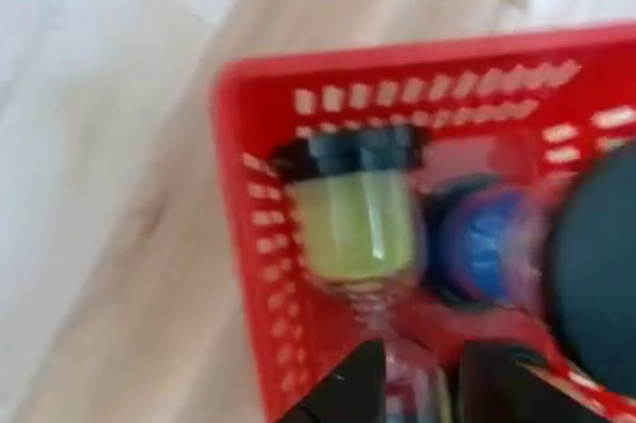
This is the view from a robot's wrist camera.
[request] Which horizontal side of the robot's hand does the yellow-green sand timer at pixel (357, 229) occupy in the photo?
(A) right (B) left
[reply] (B)
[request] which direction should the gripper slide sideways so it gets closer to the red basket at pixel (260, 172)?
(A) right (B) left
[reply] (B)
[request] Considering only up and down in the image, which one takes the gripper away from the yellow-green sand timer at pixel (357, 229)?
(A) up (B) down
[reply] (B)
